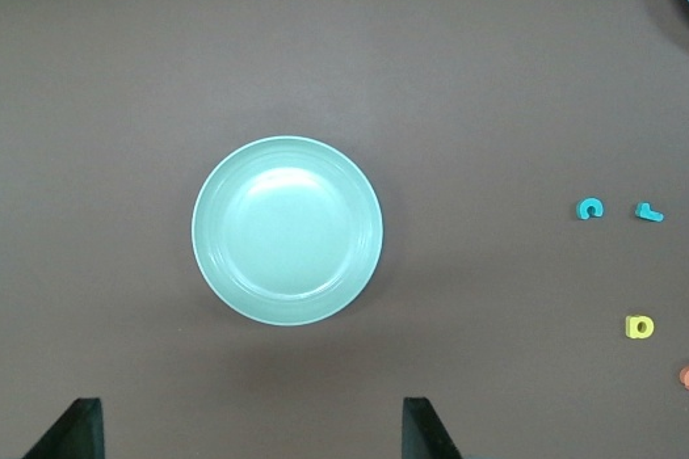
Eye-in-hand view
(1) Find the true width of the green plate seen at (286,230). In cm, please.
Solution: 19.8
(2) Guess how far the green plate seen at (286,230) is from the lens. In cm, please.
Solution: 54.4
